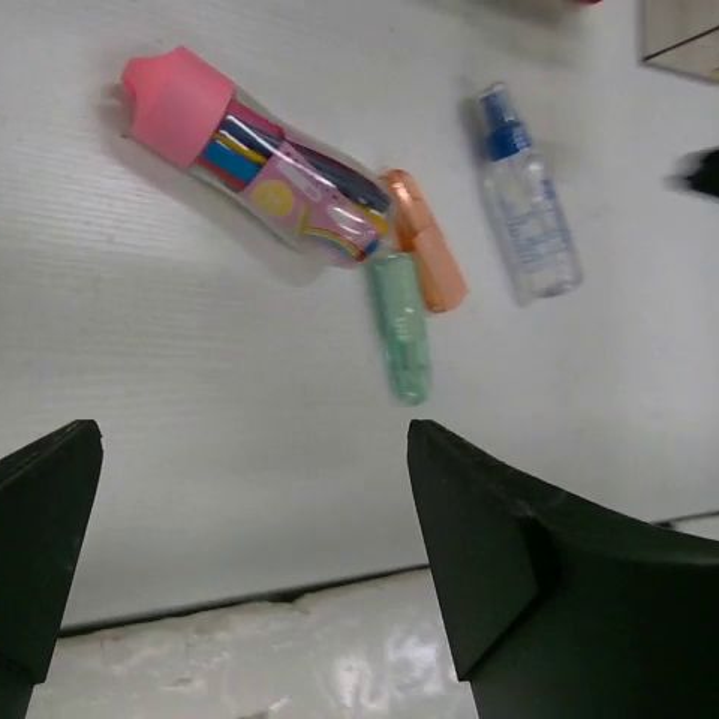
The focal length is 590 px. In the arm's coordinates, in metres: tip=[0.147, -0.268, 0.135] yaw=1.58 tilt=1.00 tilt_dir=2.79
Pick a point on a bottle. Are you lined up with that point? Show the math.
Bottle: at (526, 210)
Going straight down, the gripper lands at: (121, 410)
Offset right in the picture ~ 0.238 m
Offset up in the picture ~ 0.114 m
Picture right, in the arm's axes = (cos(yaw), sin(yaw)) = (cos(1.58), sin(1.58)) = (-0.009, 1.000)
Picture up, in the arm's axes = (-sin(yaw), cos(yaw)) = (-1.000, -0.009)
Move = offset right * picture right + offset up * picture up = 0.238 * (-0.009, 1.000) + 0.114 * (-1.000, -0.009) = (-0.116, 0.237) m
Target = tip + move = (0.147, -0.268) + (-0.116, 0.237) = (0.031, -0.031) m
Distance to move = sqrt((-0.116)**2 + 0.237**2) = 0.264 m
Lined up (within 0.02 m)? 0.264 >= 0.02, so no
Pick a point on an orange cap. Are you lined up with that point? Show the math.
Orange cap: at (420, 232)
Going straight down, the gripper lands at: (121, 410)
Offset right in the picture ~ 0.161 m
Offset up in the picture ~ 0.094 m
Picture right, in the arm's axes = (cos(yaw), sin(yaw)) = (cos(1.58), sin(1.58)) = (-0.009, 1.000)
Picture up, in the arm's axes = (-sin(yaw), cos(yaw)) = (-1.000, -0.009)
Move = offset right * picture right + offset up * picture up = 0.161 * (-0.009, 1.000) + 0.094 * (-1.000, -0.009) = (-0.095, 0.160) m
Target = tip + move = (0.147, -0.268) + (-0.095, 0.160) = (0.052, -0.108) m
Distance to move = sqrt((-0.095)**2 + 0.160**2) = 0.186 m
Lined up (within 0.02 m)? 0.186 >= 0.02, so no
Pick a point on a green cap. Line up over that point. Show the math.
Green cap: at (396, 288)
Going straight down, the gripper lands at: (121, 410)
Offset right in the picture ~ 0.145 m
Offset up in the picture ~ 0.062 m
Picture right, in the arm's axes = (cos(yaw), sin(yaw)) = (cos(1.58), sin(1.58)) = (-0.009, 1.000)
Picture up, in the arm's axes = (-sin(yaw), cos(yaw)) = (-1.000, -0.009)
Move = offset right * picture right + offset up * picture up = 0.145 * (-0.009, 1.000) + 0.062 * (-1.000, -0.009) = (-0.063, 0.144) m
Target = tip + move = (0.147, -0.268) + (-0.063, 0.144) = (0.084, -0.124) m
Distance to move = sqrt((-0.063)**2 + 0.144**2) = 0.157 m
Lined up to begin with (within 0.02 m)? 0.157 >= 0.02, so no
